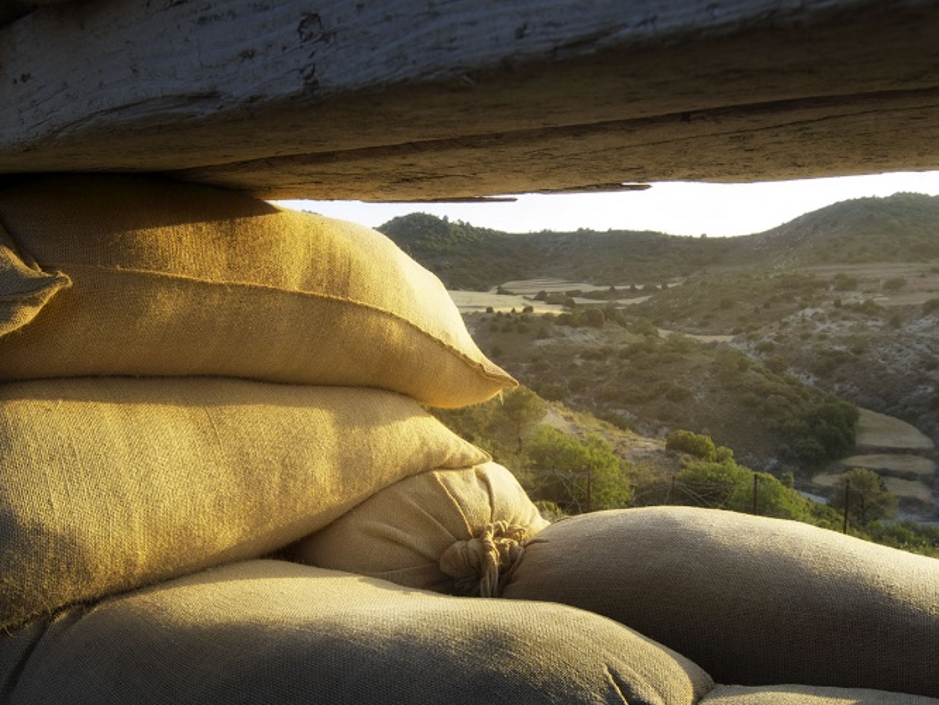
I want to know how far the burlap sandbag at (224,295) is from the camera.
99.7 cm
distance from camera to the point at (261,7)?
84.4 cm
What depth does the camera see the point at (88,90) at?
88.4 cm
